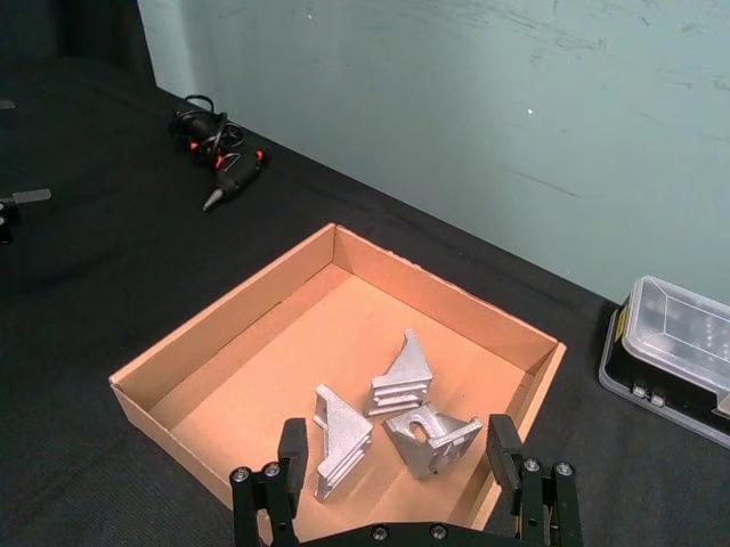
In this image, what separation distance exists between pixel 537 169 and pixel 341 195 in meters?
0.34

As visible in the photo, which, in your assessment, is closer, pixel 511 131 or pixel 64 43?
pixel 511 131

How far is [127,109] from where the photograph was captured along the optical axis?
1.834ft

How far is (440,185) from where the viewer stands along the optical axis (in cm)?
76.9

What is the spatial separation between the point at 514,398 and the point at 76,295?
1.077 ft

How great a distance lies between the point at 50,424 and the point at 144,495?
75 millimetres

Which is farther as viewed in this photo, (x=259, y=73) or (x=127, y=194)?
(x=259, y=73)

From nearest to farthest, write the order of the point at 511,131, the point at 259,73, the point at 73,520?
the point at 73,520
the point at 511,131
the point at 259,73

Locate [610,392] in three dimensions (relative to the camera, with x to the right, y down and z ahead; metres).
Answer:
(0.182, 0.087, 0.329)

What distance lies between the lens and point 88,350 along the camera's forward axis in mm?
299

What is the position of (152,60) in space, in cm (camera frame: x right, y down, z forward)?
(-45.2, -45.6, 94.9)

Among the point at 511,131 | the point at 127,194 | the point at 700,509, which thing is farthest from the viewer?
the point at 511,131

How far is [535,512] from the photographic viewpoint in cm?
12.1

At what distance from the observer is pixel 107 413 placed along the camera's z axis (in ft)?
0.88

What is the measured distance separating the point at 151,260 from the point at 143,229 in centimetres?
4.5

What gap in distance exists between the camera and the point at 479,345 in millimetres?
345

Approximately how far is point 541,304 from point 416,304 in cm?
11.5

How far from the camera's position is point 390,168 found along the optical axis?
0.81 m

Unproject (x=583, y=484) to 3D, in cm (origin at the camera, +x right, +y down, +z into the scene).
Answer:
(13.5, 13.0, 27.4)

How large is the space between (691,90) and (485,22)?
262mm

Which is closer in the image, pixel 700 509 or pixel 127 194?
pixel 700 509

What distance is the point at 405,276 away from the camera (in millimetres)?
354

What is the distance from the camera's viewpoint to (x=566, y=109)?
0.59 metres
